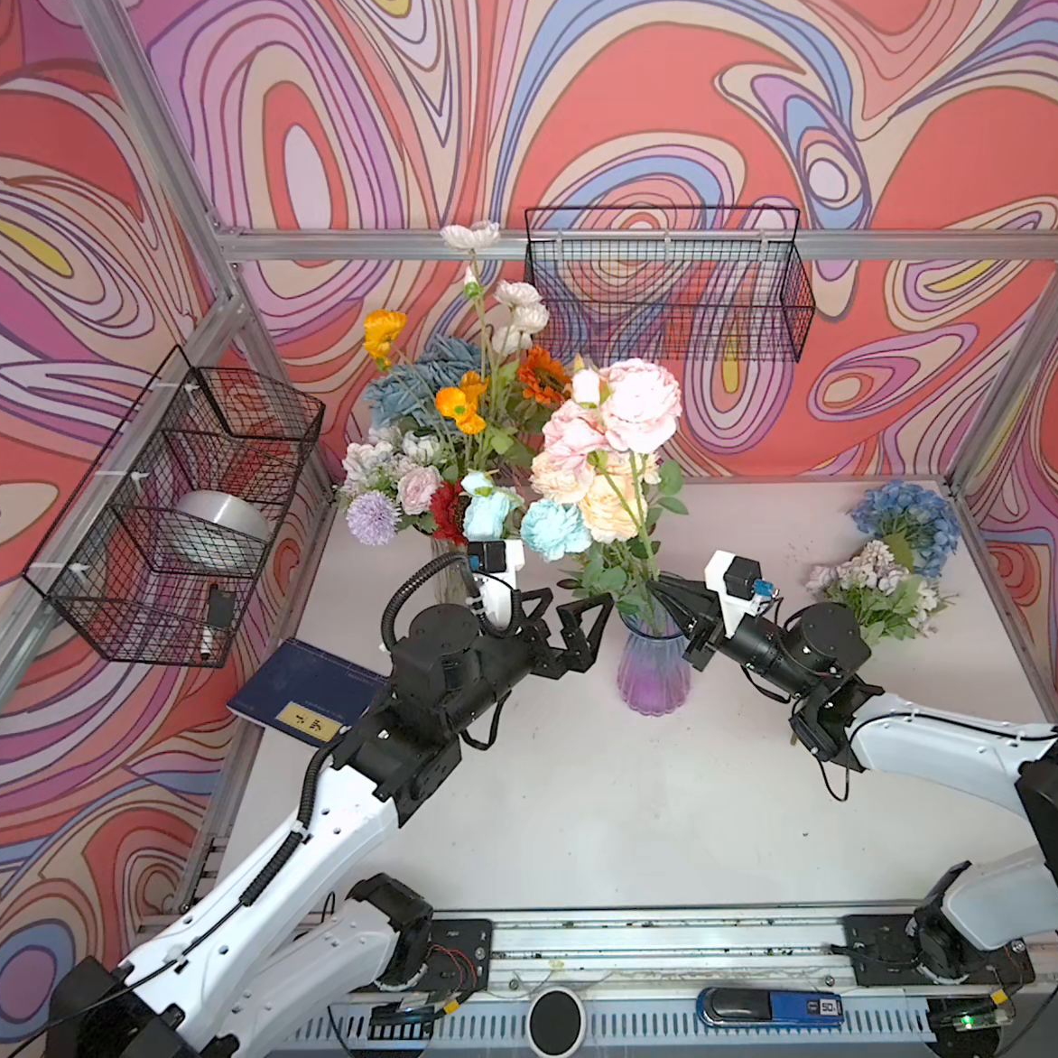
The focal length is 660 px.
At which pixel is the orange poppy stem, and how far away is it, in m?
(459, 403), 0.723 m
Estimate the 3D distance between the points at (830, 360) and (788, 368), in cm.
6.8
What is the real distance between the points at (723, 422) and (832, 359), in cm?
21.0
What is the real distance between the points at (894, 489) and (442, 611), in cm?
82.8
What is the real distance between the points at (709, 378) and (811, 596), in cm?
40.4
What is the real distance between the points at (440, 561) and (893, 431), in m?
0.987
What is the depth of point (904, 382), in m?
1.139
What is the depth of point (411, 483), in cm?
79.3
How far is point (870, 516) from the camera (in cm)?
115.7
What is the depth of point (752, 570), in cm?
62.5
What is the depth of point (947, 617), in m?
1.005
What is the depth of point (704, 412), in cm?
118.6
